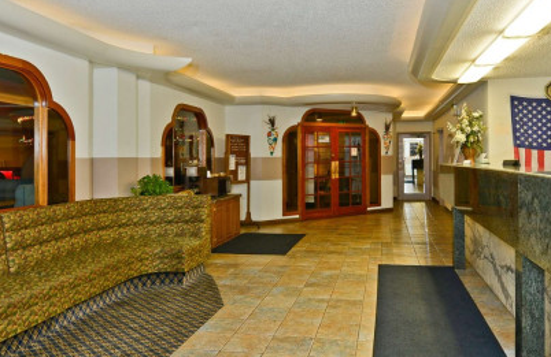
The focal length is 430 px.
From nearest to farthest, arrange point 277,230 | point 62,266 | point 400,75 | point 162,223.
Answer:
1. point 62,266
2. point 162,223
3. point 400,75
4. point 277,230

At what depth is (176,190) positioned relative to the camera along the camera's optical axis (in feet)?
24.1

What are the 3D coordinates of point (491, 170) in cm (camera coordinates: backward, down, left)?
(-387, -8, -201)

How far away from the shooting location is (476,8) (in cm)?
333

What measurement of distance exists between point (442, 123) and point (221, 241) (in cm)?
736

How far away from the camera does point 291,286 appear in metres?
5.17

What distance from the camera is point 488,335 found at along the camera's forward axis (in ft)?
12.0

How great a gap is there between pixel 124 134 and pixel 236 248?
276cm

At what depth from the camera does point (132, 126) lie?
5.99m

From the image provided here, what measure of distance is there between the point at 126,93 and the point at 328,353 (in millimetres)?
4212

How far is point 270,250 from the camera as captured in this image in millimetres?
7138

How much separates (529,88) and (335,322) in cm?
486

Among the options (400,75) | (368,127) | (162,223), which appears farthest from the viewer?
(368,127)

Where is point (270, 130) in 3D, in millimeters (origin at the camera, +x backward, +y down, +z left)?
(-9924, -1114, 69)

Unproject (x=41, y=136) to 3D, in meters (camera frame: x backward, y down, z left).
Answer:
(-4.90, -0.47, 2.52)

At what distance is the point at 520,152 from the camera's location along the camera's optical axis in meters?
6.43

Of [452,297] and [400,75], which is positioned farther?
[400,75]

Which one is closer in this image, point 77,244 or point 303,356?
point 303,356

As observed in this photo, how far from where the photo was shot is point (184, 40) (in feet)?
17.5

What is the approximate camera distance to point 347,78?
7.72 meters

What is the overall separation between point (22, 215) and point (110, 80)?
7.33 feet

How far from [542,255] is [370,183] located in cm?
881
